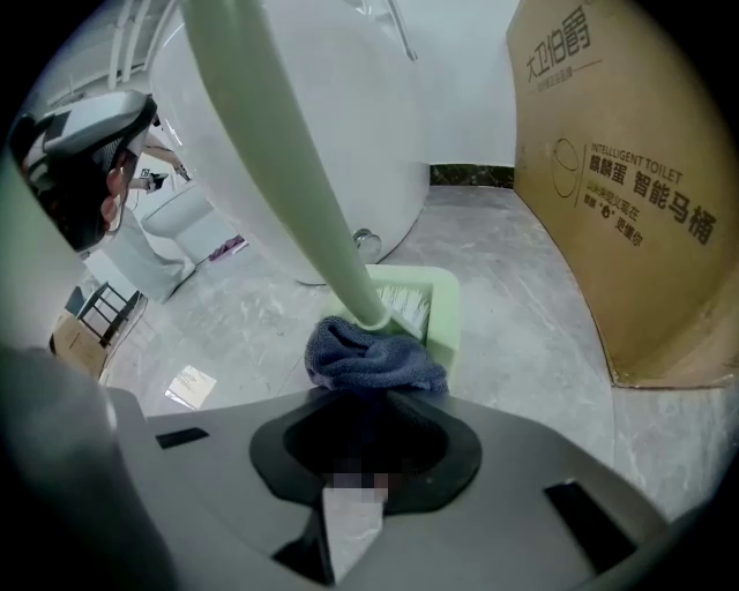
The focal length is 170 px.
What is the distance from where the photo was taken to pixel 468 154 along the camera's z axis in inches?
21.01

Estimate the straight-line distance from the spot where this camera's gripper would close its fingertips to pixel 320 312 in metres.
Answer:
0.179

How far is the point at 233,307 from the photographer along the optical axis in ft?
1.112

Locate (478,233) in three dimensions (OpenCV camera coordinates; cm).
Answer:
(23.7, -13.8, 33.9)

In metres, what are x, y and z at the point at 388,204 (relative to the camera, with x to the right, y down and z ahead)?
(0.030, -0.158, 0.280)

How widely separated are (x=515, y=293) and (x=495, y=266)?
6.7 centimetres

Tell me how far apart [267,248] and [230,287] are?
0.290 meters

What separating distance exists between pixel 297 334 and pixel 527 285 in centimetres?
35.9

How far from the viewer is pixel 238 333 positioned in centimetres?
27.6

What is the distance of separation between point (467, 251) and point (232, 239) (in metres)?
1.031

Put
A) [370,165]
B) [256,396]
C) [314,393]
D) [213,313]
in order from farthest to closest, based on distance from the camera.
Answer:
[213,313], [370,165], [256,396], [314,393]

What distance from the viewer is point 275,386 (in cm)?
19.3

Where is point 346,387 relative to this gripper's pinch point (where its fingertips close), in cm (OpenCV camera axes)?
(-0.7, 0.1, -1.0)

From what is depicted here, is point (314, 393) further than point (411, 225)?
No

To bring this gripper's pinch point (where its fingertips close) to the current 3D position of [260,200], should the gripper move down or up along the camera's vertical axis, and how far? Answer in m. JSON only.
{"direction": "up", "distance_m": 0.171}

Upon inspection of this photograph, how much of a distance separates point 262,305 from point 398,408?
13.07 inches

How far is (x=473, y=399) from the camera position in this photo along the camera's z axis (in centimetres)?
14.2

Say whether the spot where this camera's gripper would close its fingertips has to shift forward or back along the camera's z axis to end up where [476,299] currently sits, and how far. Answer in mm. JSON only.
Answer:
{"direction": "forward", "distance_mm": 116}

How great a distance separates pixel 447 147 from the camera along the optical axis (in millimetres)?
548

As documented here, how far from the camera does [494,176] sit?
0.545 meters

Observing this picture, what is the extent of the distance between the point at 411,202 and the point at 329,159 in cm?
25.7

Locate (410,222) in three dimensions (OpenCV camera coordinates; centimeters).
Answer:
(9.3, -17.5, 39.0)

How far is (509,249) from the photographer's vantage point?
281mm

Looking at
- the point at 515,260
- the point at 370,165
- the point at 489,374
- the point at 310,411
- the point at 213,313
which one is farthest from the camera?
the point at 213,313

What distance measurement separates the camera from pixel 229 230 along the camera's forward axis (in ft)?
2.789

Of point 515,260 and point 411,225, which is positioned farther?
point 411,225

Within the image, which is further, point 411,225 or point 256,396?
point 411,225
